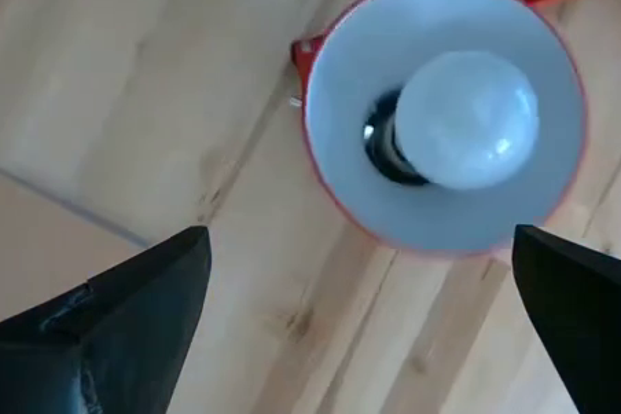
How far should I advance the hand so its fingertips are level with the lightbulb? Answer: 80 mm in the pointing direction.
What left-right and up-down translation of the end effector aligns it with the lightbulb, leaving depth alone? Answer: 49 mm right and 11 mm up to line up with the lightbulb.
